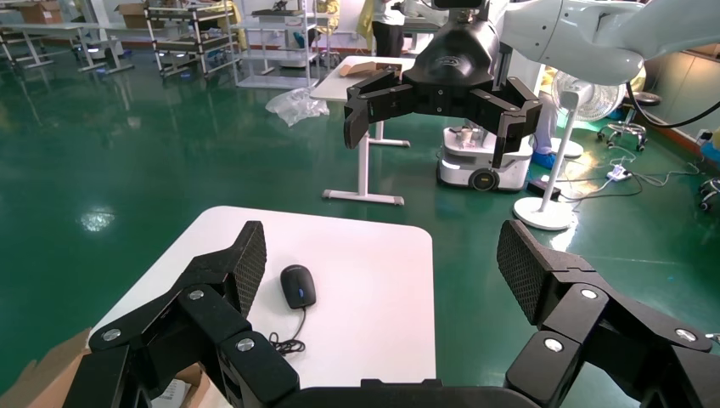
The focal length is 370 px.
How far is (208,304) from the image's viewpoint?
0.101m

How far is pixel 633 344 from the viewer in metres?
0.095

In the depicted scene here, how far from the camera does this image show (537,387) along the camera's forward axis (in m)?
0.073

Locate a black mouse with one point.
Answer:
(299, 286)

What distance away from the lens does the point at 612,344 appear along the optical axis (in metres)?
0.100
